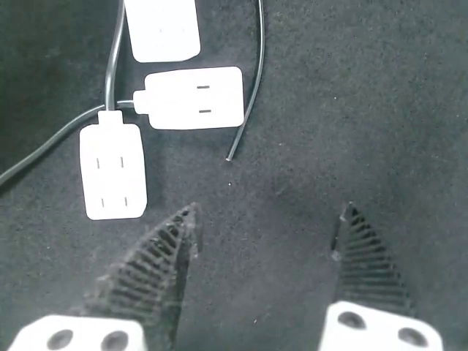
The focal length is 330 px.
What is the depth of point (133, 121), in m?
0.18
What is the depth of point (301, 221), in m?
0.21
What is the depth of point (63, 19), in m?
0.17
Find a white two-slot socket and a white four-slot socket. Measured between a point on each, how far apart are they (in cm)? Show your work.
White two-slot socket: pixel (189, 98), depth ~ 16.8 cm
White four-slot socket: pixel (112, 170), depth ~ 17.1 cm
Gap across the image ~ 5.4 cm
Depth gap = 17.1 - 16.8 = 0.3 cm
Distance = sqrt(gap across the image**2 + depth gap**2) = sqrt(5.4**2 + 0.3**2) = 5.4 cm
